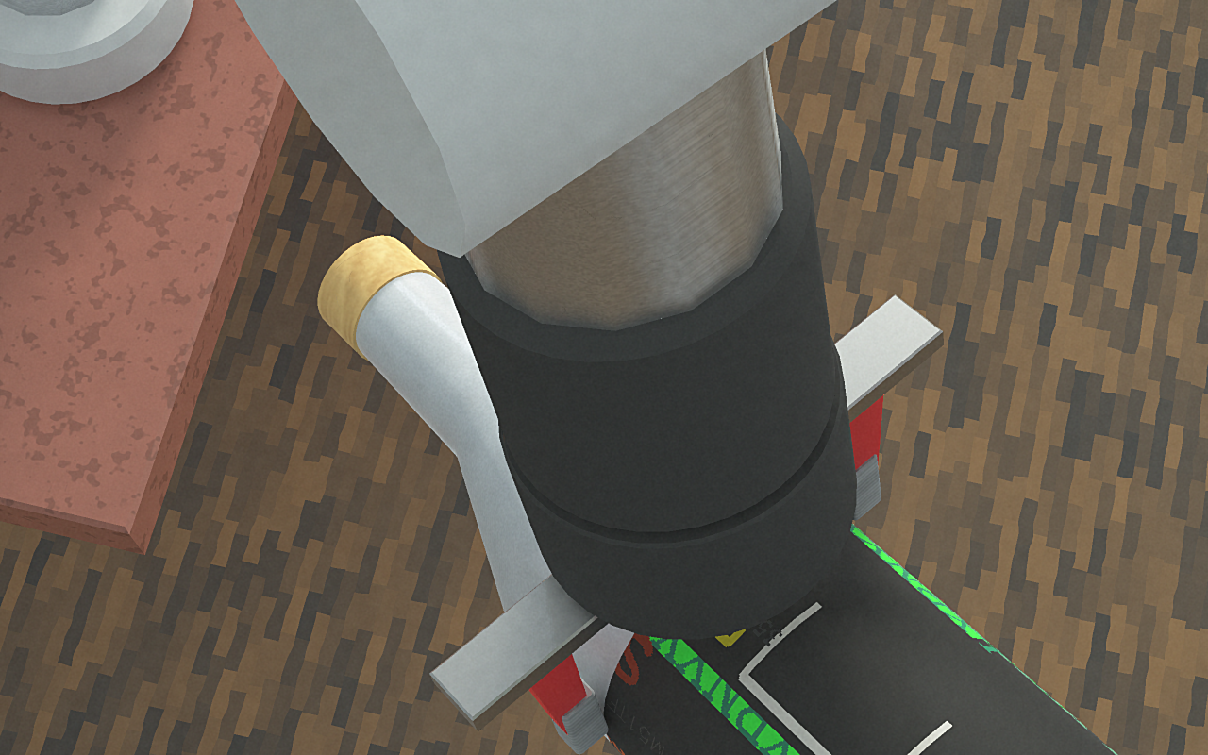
The spot at (442, 537) appears at a camera distance of 1.5 m.
Of the two, the spot at (859, 400) and the spot at (916, 564), the one nearest the camera is the spot at (859, 400).
The z-distance from the camera to the spot at (87, 680) is 1.4 m.
The spot at (450, 486) sits 1.5 m from the camera.
The z-distance from the camera to the spot at (176, 22) is 0.8 m.
From the viewpoint of this photo, the spot at (8, 62) is 0.8 m away.
The distance from the spot at (176, 22) to the spot at (450, 486) is 0.7 m.
